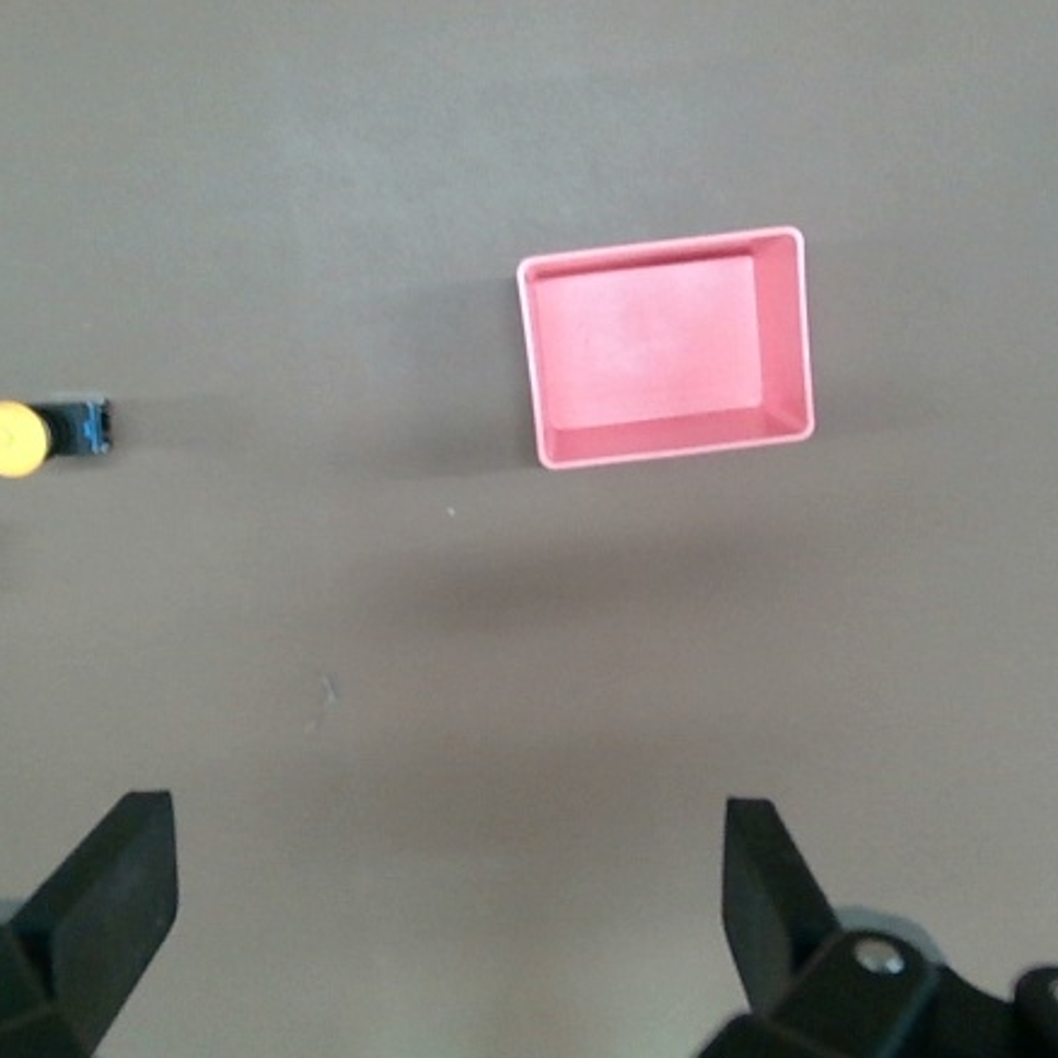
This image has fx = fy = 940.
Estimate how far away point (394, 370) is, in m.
0.545
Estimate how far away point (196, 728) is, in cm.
59.1
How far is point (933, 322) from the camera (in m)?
0.542
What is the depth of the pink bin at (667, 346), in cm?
50.7
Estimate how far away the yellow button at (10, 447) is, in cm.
47.6
